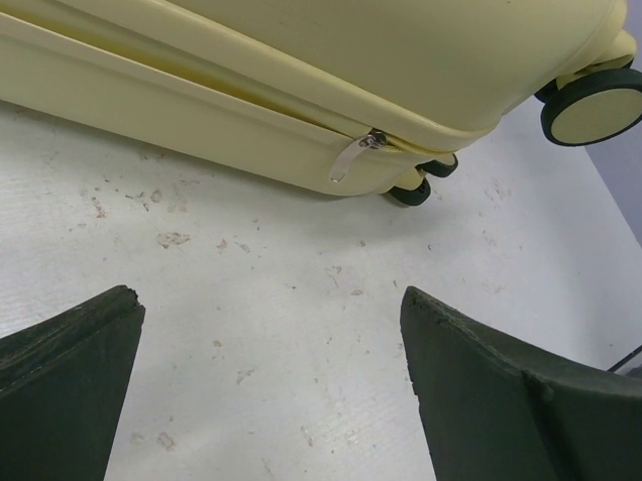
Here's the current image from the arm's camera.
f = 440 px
Input: Would a 6 centimetres advance of the TCP along its approach vector fall short of the wheel near 603,103? (Y/N)
Output: Y.
Input: aligned with the luggage near 329,93 within 5 centimetres? (Y/N)
Output: Y.
Input: Left or right of the gripper: the wheel near 603,103? Answer in a sentence.
Output: To bring the tool in line with the wheel near 603,103, nudge it right.
Input: if the hand moves 5.3 centimetres straight ahead, does it still fall short of the luggage near 329,93
(Y/N)
Output: Y.
